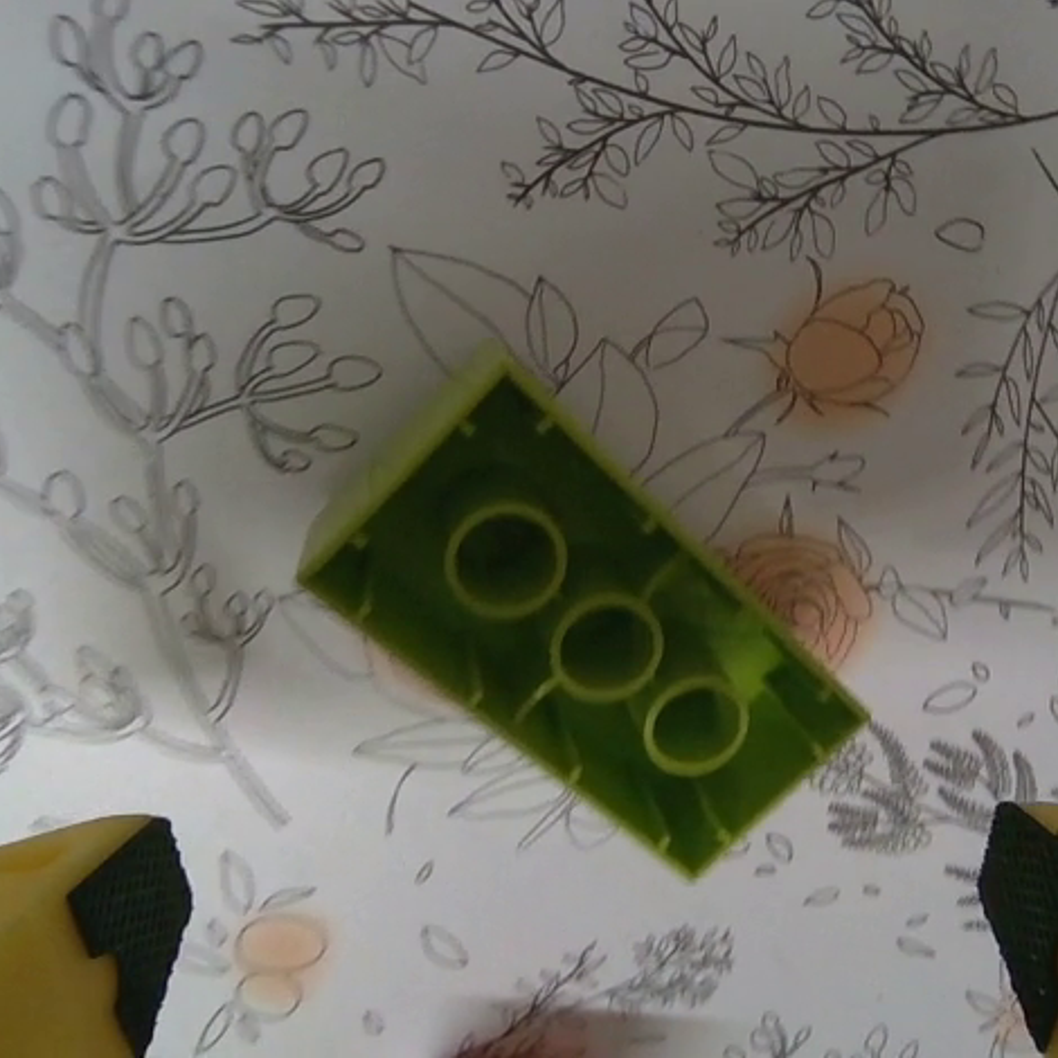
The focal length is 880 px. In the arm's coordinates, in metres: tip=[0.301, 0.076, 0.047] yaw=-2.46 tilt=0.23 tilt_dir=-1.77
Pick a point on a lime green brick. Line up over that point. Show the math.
Lime green brick: at (494, 550)
Spot straight below the gripper: (566, 791)
Gap right in the image ≈ -0.007 m
Gap up in the image ≈ 0.028 m
Image right, in the arm's axes = (cos(yaw), sin(yaw)) = (cos(-2.46), sin(-2.46)) = (-0.777, -0.630)
Image up, in the arm's axes = (-sin(yaw), cos(yaw)) = (0.630, -0.777)
Move = gap right × image right + gap up × image up = -0.007 × (-0.777, -0.630) + 0.028 × (0.630, -0.777) = (0.023, -0.017) m
New position = tip + move = (0.301, 0.076) + (0.023, -0.017) = (0.324, 0.059) m
Length of the move = √(0.023² + (-0.017)²) = 0.029 m
Lined up already (within 0.02 m)? 0.029 ≥ 0.02, so no
